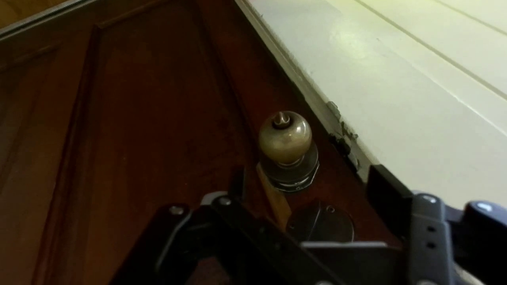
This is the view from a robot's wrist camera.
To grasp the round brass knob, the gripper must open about 5.2 cm.
